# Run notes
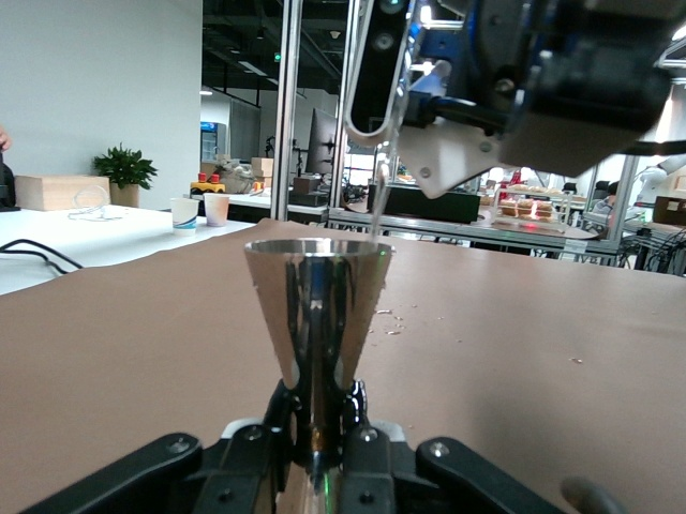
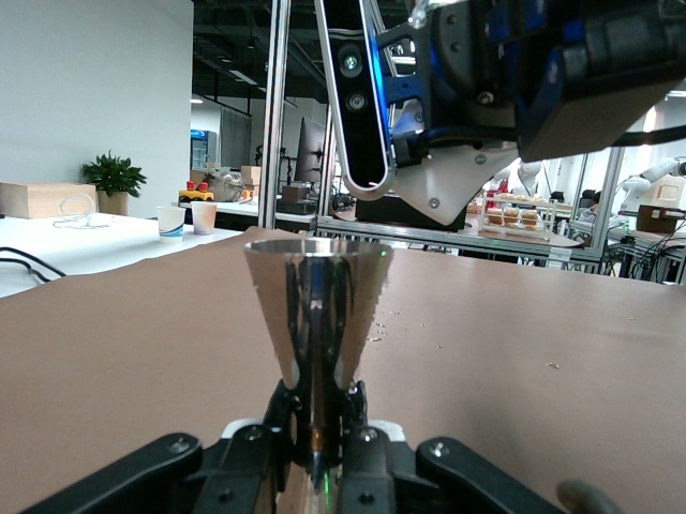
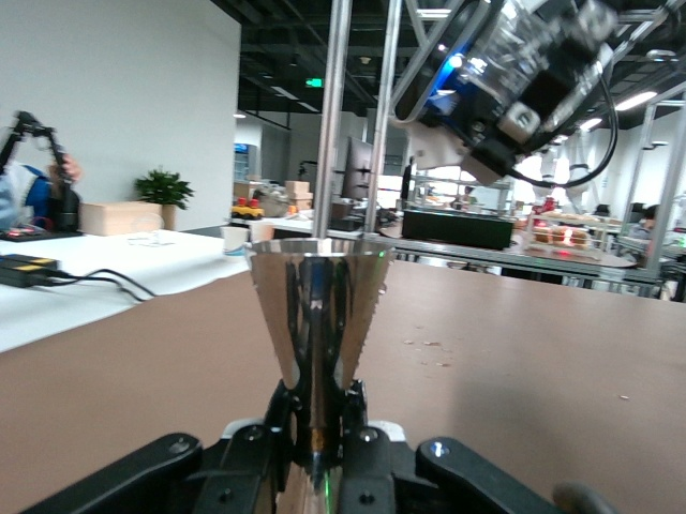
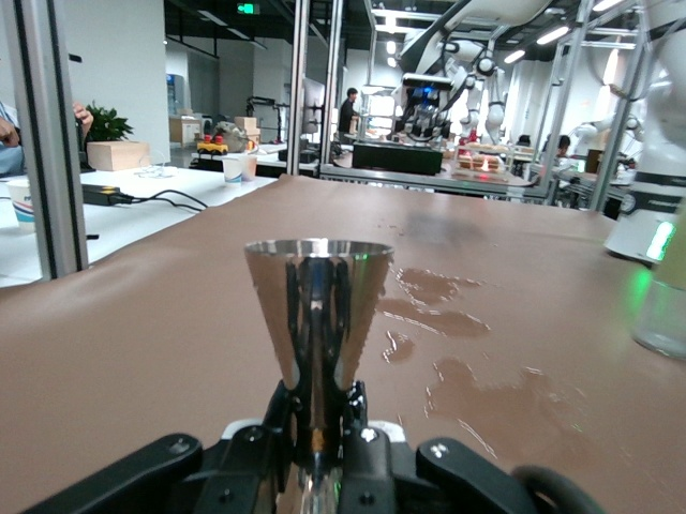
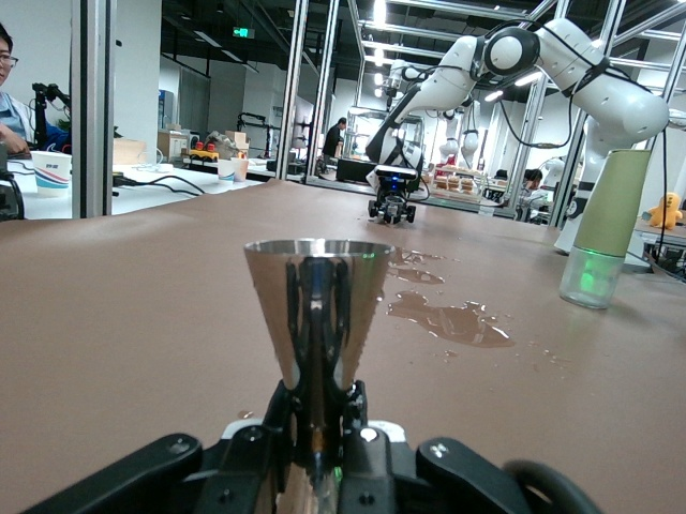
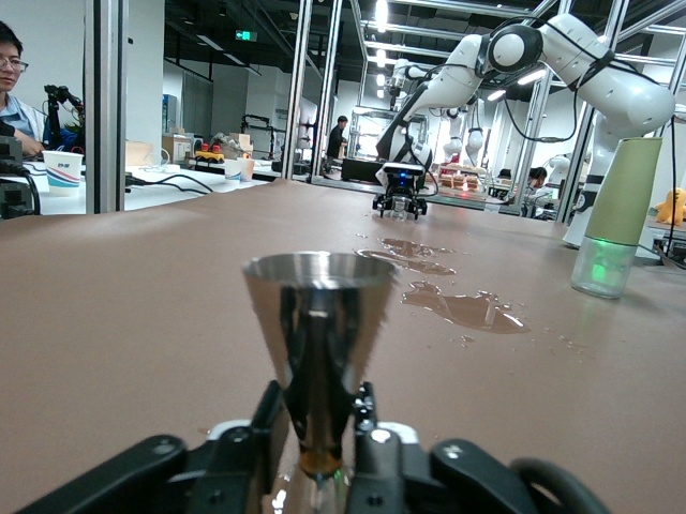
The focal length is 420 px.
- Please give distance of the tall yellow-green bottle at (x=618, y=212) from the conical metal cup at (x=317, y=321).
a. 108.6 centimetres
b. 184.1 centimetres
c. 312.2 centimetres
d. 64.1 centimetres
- d.
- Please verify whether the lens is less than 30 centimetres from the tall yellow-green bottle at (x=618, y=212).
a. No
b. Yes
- a.
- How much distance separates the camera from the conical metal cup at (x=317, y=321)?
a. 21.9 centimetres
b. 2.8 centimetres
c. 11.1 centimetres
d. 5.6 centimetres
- c.
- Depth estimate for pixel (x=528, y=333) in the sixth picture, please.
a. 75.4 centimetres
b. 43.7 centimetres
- b.
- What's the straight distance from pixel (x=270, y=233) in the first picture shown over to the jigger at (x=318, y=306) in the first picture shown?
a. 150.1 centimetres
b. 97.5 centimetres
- b.
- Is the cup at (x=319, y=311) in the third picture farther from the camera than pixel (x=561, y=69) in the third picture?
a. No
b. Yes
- a.
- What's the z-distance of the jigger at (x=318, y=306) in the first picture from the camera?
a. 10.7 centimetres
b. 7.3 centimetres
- a.
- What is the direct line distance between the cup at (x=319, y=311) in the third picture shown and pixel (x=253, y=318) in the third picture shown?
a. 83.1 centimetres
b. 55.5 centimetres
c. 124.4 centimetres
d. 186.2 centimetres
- b.
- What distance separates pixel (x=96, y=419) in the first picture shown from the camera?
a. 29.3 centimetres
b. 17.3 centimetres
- a.
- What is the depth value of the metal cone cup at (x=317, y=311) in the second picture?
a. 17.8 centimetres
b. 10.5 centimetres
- b.
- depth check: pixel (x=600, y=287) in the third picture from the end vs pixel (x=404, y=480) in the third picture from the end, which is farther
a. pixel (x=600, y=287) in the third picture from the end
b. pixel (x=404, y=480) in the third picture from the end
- a.
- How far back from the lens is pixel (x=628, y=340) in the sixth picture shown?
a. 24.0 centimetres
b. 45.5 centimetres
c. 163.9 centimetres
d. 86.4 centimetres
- b.
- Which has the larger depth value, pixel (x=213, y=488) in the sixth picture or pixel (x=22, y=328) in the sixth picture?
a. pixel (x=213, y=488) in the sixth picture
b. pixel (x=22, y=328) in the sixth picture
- b.
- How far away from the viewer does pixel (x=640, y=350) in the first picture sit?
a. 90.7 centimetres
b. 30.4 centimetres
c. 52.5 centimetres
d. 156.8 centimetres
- c.
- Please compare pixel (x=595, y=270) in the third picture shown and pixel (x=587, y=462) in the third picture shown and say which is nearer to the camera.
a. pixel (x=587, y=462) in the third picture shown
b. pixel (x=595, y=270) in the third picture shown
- a.
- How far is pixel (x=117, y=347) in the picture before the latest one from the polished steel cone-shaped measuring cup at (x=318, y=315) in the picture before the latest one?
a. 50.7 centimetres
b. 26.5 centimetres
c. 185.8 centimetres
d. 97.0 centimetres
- b.
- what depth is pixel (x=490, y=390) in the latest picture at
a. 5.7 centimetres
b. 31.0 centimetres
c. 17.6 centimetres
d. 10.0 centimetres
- b.
